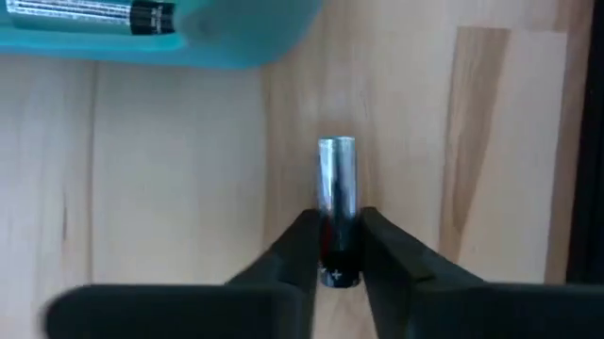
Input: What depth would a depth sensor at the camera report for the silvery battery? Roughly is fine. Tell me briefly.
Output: Approximately 9 cm.
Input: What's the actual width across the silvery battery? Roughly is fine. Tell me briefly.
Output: Best guess: 1 cm.
